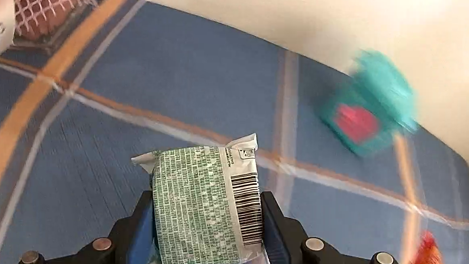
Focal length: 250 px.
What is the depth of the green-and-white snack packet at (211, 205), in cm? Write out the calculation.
Actual size: about 4.5 cm
Endpoints: (153, 214), (260, 199)
Size in pixels = sqrt((260 - 153)^2 + (214 - 199)^2) = 108 px
Distance = focal length * actual size / size in pixels = 250 * 4.5 / 108 = 10.4 cm
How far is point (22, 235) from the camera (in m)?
0.119
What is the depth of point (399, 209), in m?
0.200
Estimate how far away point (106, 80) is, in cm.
18.8
